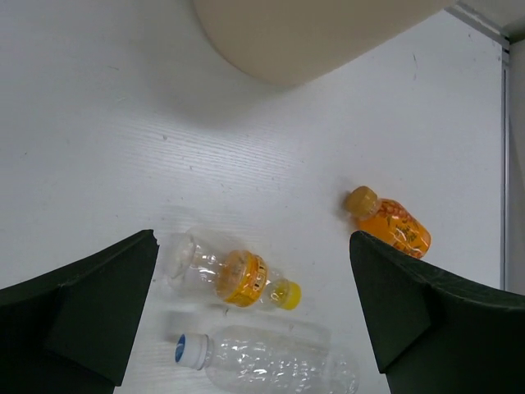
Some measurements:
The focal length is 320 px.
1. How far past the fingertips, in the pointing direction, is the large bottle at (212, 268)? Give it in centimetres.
8 cm or so.
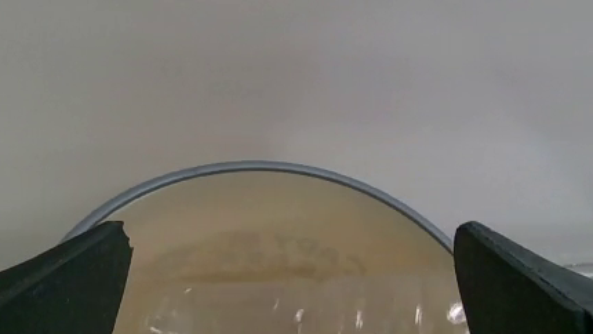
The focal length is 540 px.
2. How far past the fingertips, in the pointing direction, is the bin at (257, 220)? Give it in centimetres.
11 cm or so.
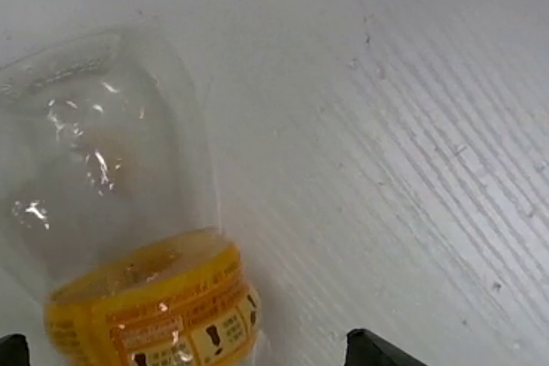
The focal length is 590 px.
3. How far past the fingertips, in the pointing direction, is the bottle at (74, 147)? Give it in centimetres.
7 cm or so.
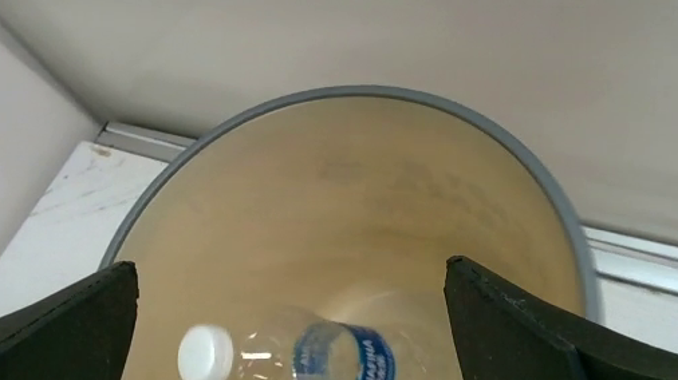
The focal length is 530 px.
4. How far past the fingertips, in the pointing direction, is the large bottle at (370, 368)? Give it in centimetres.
6 cm or so.
